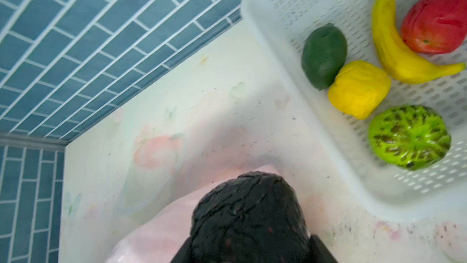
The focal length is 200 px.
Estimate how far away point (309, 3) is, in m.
0.34
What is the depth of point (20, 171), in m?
0.63
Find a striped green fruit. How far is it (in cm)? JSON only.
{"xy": [409, 136], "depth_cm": 20.2}
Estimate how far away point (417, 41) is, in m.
0.25
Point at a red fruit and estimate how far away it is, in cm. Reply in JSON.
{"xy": [443, 17], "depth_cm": 21.8}
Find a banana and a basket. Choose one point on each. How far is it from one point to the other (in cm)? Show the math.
Banana: pixel (394, 53), depth ≈ 25.9 cm
Basket: pixel (256, 29), depth ≈ 28.3 cm
Gap across the image ≈ 18.7 cm
Depth gap = 28.3 - 25.9 = 2.4 cm
Straight-line distance = √(gap across the image² + depth gap²) = √(18.7² + 2.4²) = 18.9 cm
